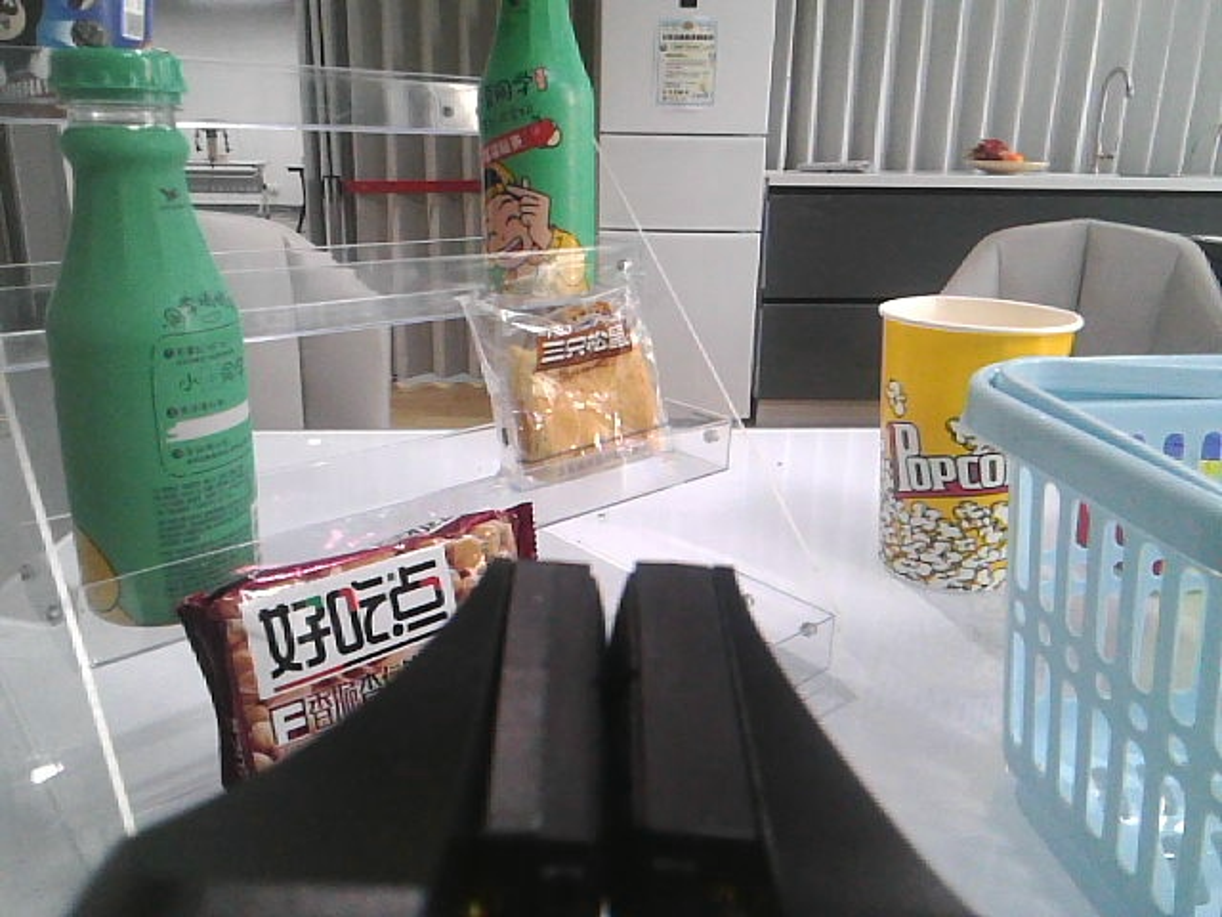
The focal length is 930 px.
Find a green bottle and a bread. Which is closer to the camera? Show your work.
Green bottle: pixel (151, 346), depth ≈ 32.5 cm
Bread: pixel (566, 377), depth ≈ 48.8 cm
Comparison: 32.5 < 48.8
Closer: green bottle
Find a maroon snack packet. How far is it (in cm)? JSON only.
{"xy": [352, 642], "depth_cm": 34.4}
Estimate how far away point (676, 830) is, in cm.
7.1
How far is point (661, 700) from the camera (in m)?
0.086
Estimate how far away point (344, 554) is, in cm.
36.9
